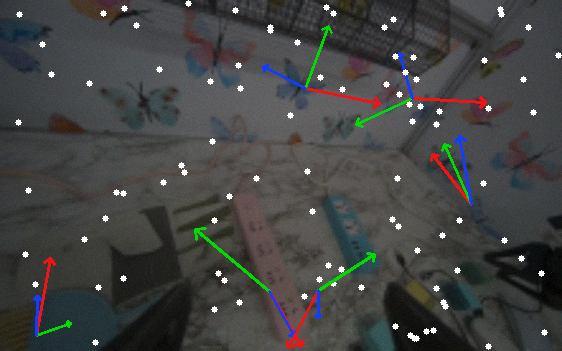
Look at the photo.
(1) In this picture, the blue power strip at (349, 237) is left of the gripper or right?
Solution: right
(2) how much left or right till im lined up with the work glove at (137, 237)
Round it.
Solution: left 0.21 metres
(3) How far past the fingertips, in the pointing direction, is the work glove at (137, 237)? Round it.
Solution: about 0.16 metres
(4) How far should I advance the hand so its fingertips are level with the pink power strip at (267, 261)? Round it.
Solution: about 0.15 metres
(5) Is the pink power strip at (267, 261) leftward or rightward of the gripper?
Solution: left
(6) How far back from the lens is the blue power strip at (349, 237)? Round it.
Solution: about 0.38 metres
